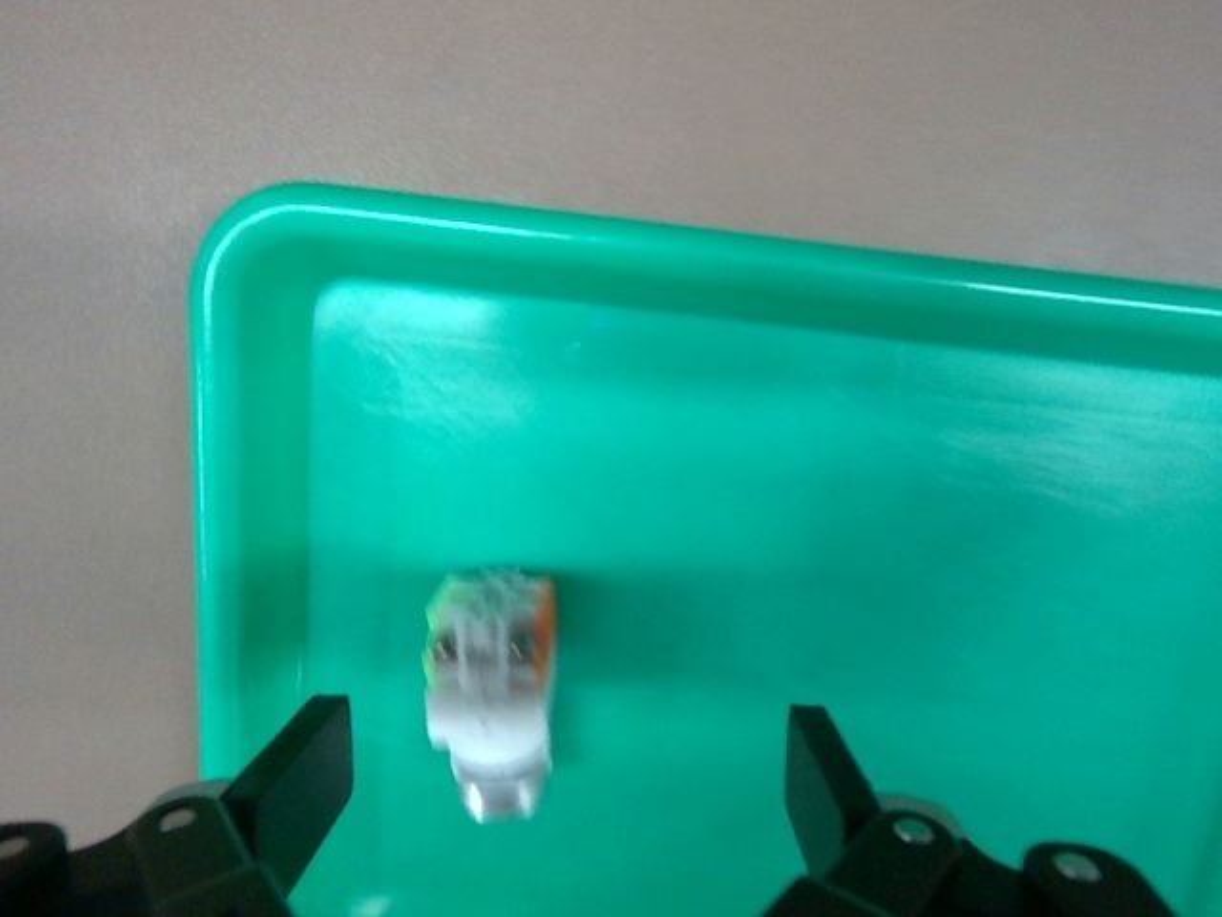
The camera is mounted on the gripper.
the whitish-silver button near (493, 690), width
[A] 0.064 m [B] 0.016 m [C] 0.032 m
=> [C]
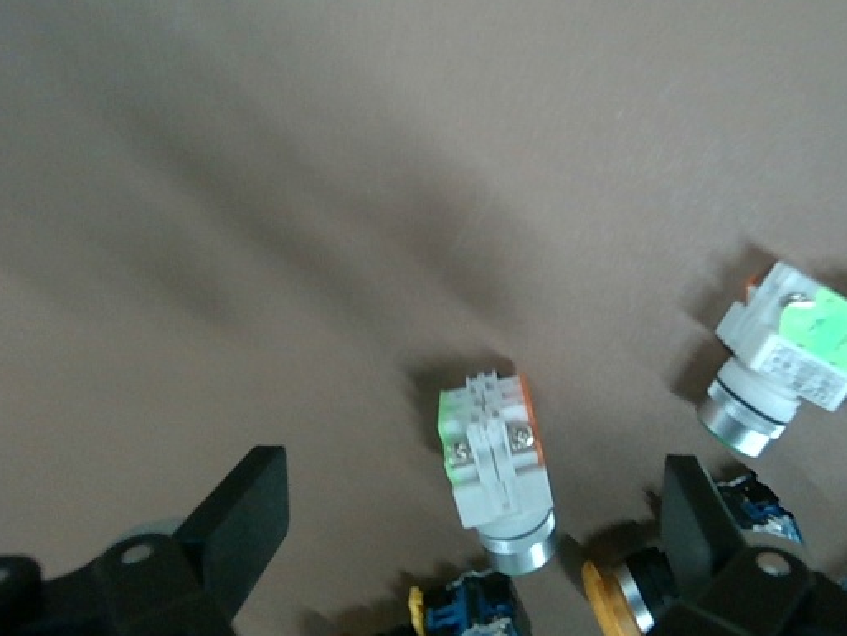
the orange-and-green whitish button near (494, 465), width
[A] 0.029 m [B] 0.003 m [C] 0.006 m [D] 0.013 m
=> [A]
